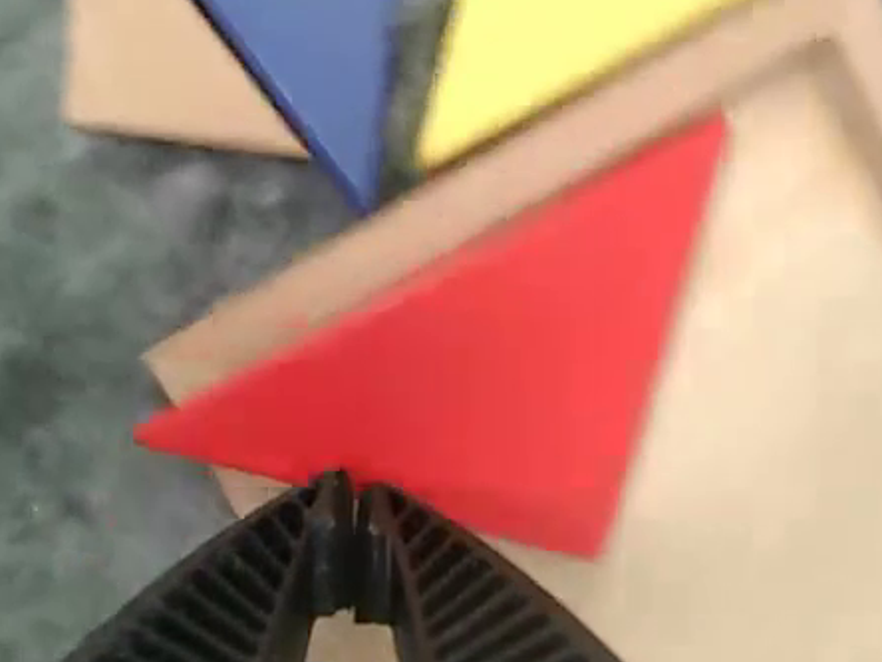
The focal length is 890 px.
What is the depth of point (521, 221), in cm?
13.3
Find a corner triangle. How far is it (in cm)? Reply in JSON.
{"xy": [463, 380], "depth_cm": 13.0}
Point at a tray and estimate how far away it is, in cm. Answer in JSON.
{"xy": [881, 90], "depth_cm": 13.6}
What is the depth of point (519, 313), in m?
0.131
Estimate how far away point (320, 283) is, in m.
0.129
